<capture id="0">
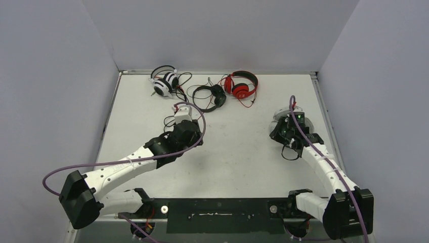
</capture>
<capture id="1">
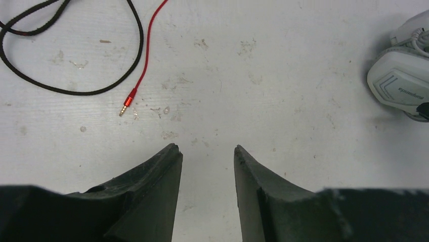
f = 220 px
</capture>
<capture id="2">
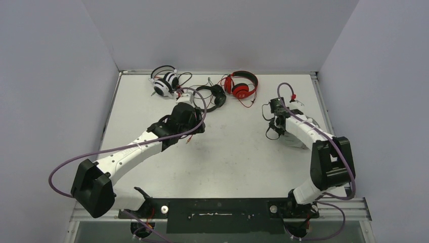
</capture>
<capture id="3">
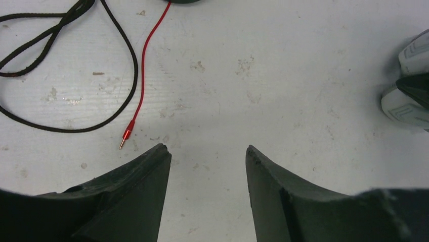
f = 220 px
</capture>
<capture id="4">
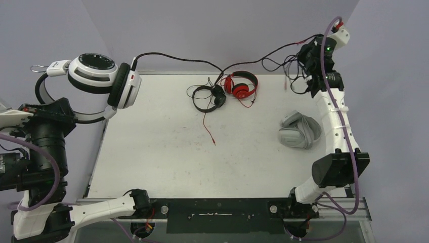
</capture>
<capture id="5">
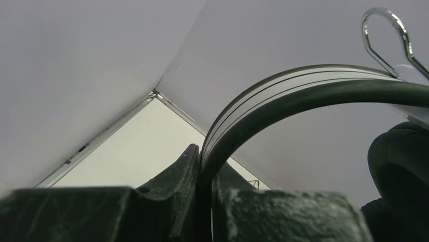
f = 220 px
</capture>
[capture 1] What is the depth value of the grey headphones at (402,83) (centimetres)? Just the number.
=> 33.3
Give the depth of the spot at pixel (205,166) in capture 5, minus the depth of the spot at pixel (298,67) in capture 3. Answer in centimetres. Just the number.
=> -25.6
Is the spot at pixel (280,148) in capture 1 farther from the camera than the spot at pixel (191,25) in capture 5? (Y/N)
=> N
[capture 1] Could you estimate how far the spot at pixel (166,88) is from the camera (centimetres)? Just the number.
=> 28.7
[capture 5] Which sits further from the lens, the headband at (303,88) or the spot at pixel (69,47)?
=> spot at pixel (69,47)
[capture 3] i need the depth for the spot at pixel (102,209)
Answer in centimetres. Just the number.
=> 6.2
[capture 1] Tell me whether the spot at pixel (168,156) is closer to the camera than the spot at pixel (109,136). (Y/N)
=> Y
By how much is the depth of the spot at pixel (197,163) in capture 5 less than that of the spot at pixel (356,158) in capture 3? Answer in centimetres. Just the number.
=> 28.5
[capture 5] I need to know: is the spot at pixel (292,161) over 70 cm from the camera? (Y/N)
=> Y
